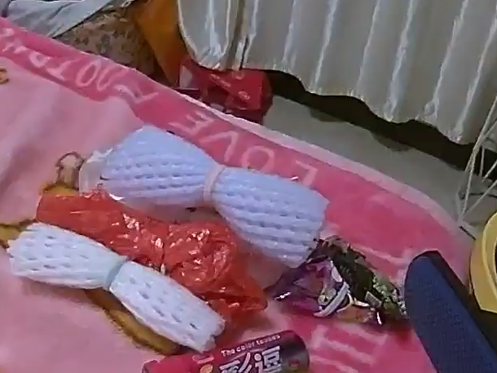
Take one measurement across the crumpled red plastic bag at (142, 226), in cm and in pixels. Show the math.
True span ≈ 13.4 cm
Endpoints: (77, 193), (263, 290)
Span in the image = √((263 - 77)² + (290 - 193)²) = 210 px
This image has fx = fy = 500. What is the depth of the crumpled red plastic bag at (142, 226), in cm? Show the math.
Distance from the camera = focal length × true span / span in the image = 500 × 13.4 / 210 = 31.9 cm
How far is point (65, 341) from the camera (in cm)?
27.6
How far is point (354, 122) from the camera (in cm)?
170.1
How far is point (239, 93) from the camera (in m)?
1.630
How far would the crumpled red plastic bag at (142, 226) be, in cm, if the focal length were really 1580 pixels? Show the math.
Distance from the camera = focal length × true span / span in the image = 1580 × 13.4 / 210 = 100.8 cm
